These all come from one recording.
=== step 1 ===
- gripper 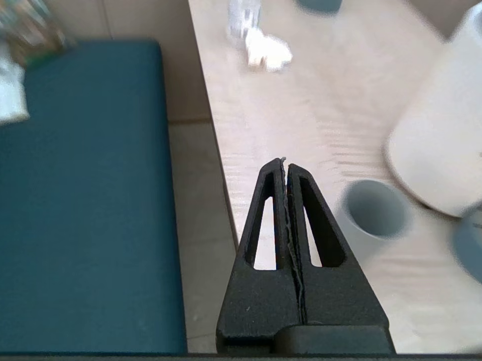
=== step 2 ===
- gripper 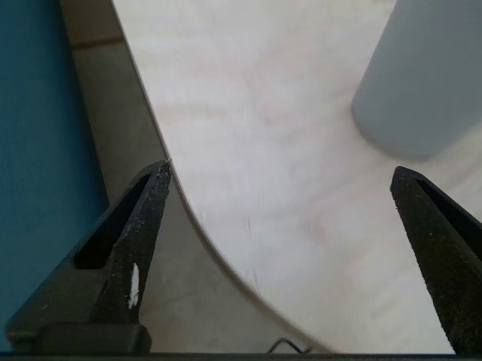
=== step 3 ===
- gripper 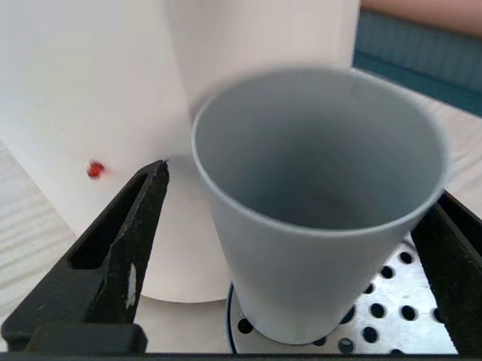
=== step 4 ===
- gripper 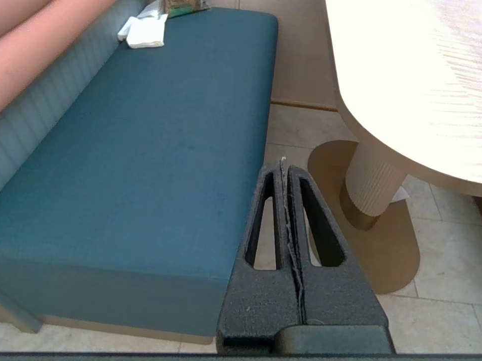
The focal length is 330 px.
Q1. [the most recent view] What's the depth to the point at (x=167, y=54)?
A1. Roughly 108.3 cm

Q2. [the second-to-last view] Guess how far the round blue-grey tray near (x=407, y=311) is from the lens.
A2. Roughly 18.1 cm

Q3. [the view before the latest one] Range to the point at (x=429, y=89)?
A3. Roughly 98.8 cm

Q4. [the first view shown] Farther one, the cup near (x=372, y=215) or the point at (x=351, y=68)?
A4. The point at (x=351, y=68)

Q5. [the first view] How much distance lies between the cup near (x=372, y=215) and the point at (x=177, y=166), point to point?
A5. Roughly 116.0 cm

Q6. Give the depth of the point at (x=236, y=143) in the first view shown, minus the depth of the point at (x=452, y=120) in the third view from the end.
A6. 40.1 cm

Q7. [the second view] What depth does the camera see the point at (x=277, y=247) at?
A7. Roughly 15.6 cm

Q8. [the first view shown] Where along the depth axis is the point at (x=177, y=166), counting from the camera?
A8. Roughly 147.0 cm

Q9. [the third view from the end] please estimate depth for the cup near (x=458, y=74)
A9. Roughly 13.3 cm

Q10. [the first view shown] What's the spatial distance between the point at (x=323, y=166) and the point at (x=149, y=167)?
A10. Roughly 50.6 cm

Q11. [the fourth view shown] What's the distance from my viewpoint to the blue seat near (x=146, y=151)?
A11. Roughly 77.1 cm

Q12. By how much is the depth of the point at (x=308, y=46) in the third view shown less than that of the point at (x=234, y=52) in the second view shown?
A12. 9.4 cm

